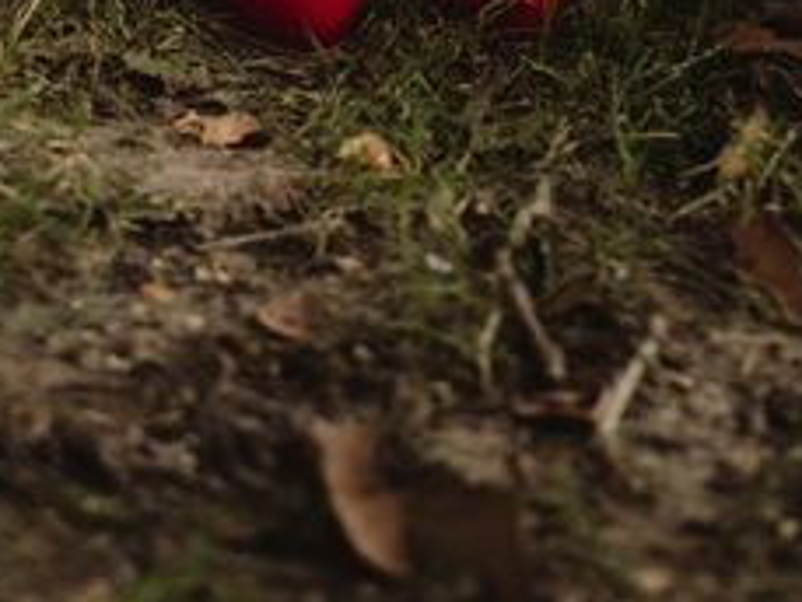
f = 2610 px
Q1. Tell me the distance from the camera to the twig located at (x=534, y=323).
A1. 47.0 inches

